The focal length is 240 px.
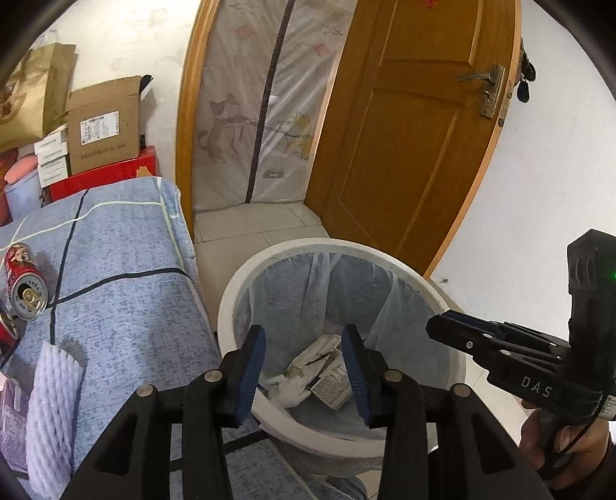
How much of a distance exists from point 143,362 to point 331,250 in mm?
238

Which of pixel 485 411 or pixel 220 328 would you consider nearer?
pixel 485 411

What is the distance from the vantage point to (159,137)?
0.644 meters

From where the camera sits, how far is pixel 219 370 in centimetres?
7.9

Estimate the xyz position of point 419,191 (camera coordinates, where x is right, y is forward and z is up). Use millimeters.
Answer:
(368, 672, 251)

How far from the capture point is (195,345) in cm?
15.4

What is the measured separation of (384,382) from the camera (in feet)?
0.239

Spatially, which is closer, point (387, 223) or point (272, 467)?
point (272, 467)

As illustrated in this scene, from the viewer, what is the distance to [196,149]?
0.987m

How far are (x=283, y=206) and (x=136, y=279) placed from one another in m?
1.379

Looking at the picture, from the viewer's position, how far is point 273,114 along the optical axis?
41.83 inches

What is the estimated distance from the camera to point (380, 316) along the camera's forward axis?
31.0 cm

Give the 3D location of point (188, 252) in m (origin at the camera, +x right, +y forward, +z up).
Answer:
(-0.150, 0.277, 0.022)

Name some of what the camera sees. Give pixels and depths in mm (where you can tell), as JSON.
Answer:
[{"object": "white bin", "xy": [246, 284], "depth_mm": 216}, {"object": "purple carton", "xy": [13, 426]}, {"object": "red can", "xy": [25, 282]}, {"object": "white ridged foam sleeve", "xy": [52, 416]}, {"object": "blue cloth", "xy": [122, 277], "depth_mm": 171}, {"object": "thin see-through bag", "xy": [346, 284]}]

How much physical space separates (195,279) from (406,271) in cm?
25.0

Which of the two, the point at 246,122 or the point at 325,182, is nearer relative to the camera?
the point at 246,122

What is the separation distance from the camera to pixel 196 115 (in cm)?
86.2

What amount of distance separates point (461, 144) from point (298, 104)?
94.8 cm
